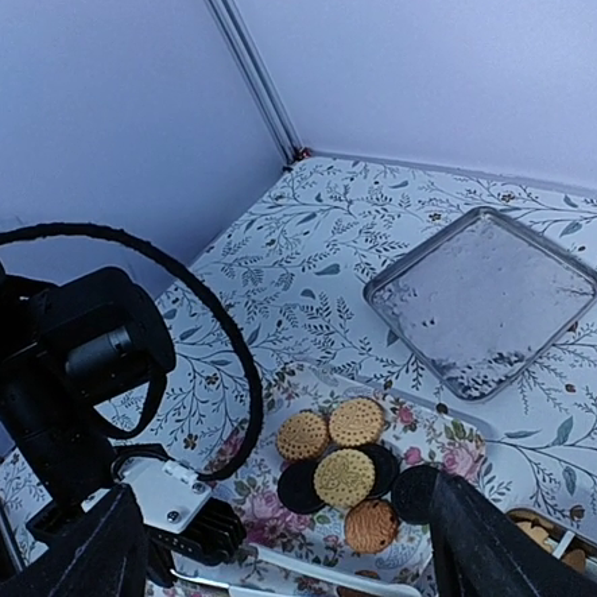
Prompt: Left or right: which direction should I push the floral tray at (422, 435) to close its gap with the photo's centre line?
Response: left

Prompt: Is the floral tray at (422, 435) neither right of the centre nor in the exact middle of the photo?
Response: no

